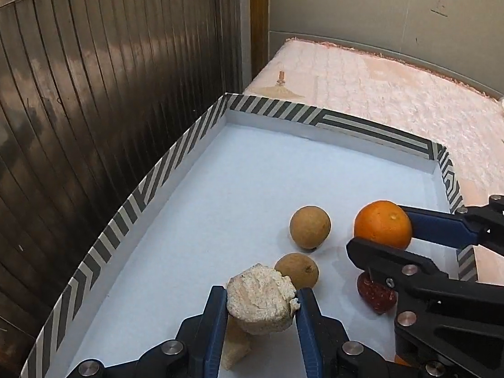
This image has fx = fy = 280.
Prompt: After a 90-degree counterclockwise rotation of the image, is the orange located at [383, 223] positioned below or above the pale rough chunk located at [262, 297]?
Response: above

Prompt: Suppose the pale rough chunk stays put and the orange located at [383, 223] gets nudged toward it. Seen from the camera, does the orange located at [383, 223] slide left or right?
Response: left

